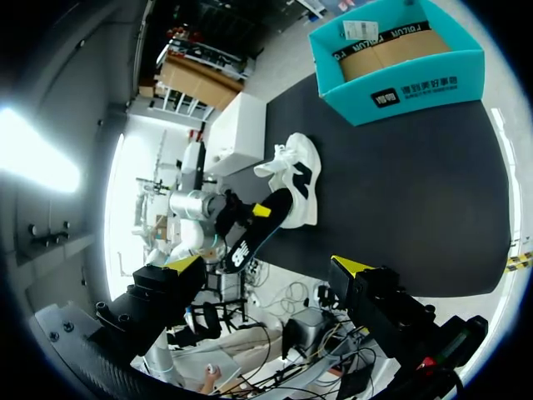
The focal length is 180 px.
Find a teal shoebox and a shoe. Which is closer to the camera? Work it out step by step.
Teal shoebox: at (361, 87), depth ≈ 25.8 cm
Shoe: at (295, 166), depth ≈ 47.5 cm
Comparison: 25.8 < 47.5
Answer: teal shoebox
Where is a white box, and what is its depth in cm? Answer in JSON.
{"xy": [236, 139], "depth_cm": 64.6}
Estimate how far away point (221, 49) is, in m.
2.578
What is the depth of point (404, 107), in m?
0.266
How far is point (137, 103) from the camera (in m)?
3.734
